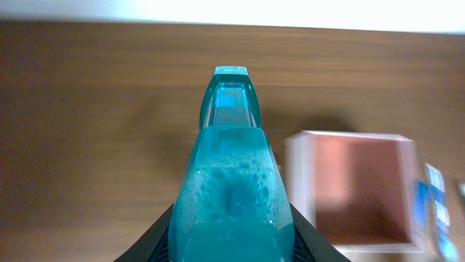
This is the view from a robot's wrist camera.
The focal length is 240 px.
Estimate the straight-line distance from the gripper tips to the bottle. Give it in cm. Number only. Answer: 3.0
